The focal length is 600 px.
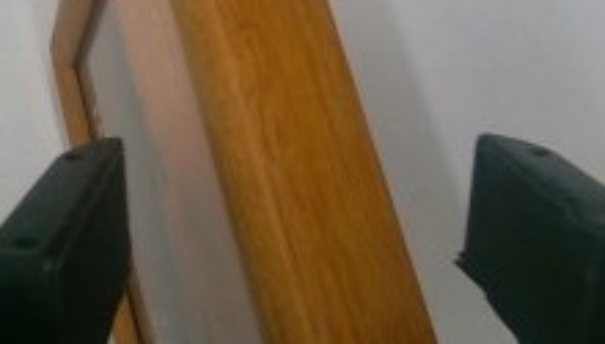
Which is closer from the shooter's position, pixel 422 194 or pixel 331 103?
pixel 331 103

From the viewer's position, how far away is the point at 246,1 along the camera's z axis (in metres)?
0.084

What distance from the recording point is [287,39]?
85 mm

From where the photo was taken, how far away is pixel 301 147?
0.270ft

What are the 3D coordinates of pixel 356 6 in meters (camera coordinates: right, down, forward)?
(0.018, -0.056, 0.201)

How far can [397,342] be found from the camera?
0.077m

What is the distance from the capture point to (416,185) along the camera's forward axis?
0.644ft

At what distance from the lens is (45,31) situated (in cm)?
19.4

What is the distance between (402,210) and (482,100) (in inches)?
1.77

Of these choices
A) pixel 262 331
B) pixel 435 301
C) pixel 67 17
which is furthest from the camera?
pixel 435 301

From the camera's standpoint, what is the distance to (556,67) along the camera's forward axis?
0.203m

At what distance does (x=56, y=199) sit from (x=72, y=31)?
0.105m

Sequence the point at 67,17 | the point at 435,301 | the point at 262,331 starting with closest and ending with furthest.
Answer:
the point at 262,331 → the point at 67,17 → the point at 435,301

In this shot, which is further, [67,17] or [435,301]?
[435,301]

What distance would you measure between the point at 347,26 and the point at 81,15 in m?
0.088

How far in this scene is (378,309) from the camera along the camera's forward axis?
81 mm

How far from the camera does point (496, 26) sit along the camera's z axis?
0.203 meters

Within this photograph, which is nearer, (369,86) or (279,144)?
(279,144)

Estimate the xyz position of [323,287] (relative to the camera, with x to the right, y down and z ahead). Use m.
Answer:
(0.002, 0.015, 0.080)

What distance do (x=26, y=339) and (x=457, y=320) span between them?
0.152 metres

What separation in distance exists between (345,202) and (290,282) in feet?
0.043

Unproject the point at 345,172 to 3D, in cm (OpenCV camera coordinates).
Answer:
(0.6, 0.0, 8.3)
